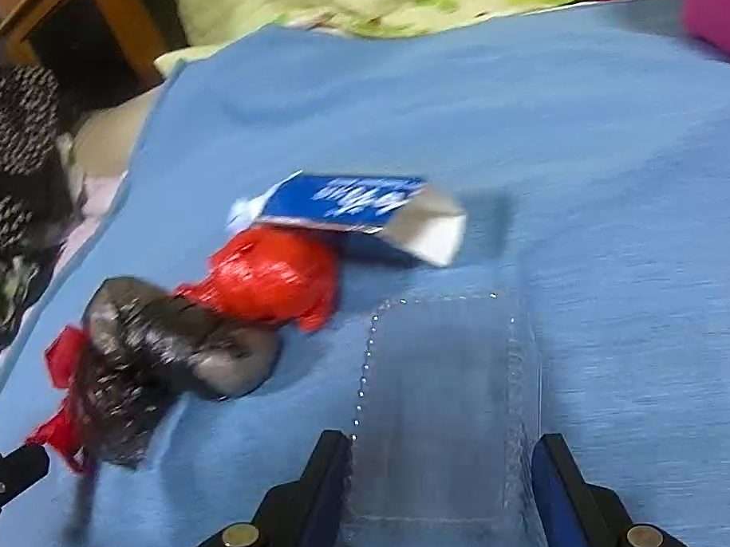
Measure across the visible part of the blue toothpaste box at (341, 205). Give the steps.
Physical size ≈ 10.9 cm
Edge pixels: (266, 192), (464, 228)
Size in the image = √((464 - 266)² + (228 - 192)²) = 201 px
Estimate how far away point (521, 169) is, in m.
0.28
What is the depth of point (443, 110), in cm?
37.5
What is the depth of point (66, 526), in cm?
20.6
